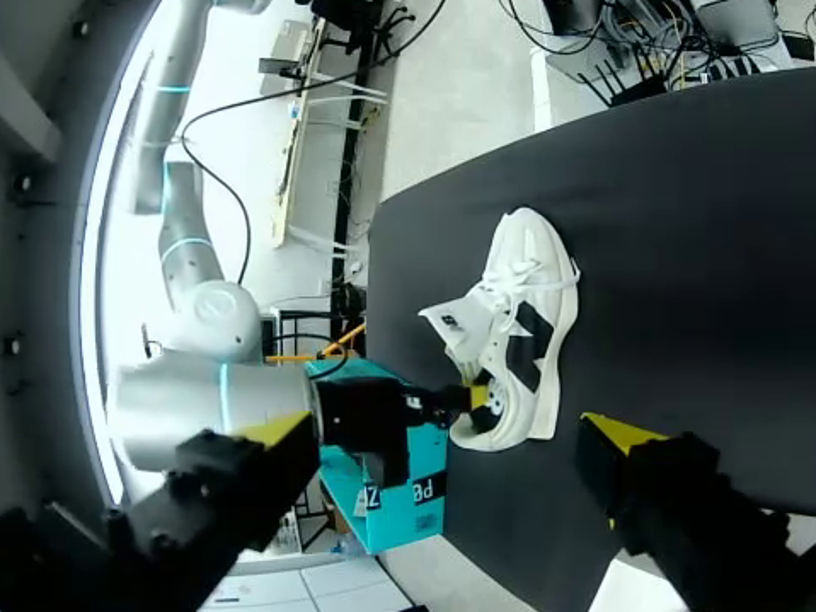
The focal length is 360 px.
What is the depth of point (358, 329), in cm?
267.0
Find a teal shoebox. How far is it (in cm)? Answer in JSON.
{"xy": [387, 519], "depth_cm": 52.5}
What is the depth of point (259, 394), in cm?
25.4
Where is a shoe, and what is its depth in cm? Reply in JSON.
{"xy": [505, 331], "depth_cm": 38.5}
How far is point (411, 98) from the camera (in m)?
2.454
